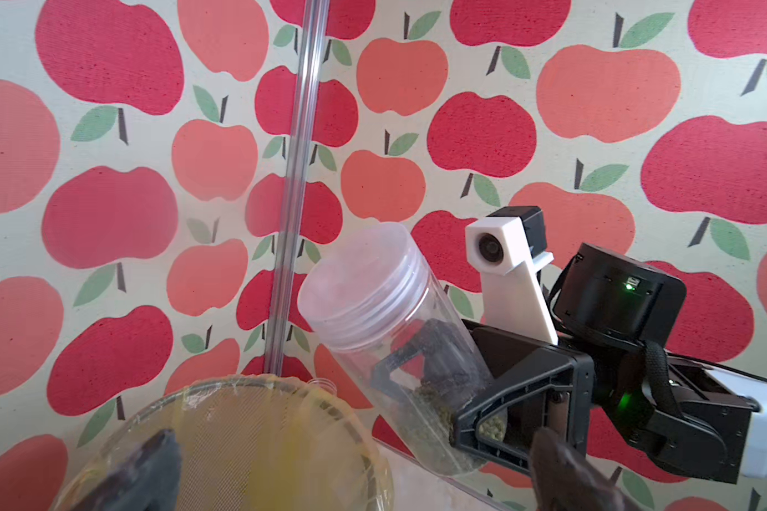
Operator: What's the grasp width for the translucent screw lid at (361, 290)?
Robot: around 0.056 metres
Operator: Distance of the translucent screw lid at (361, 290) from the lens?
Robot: around 0.157 metres
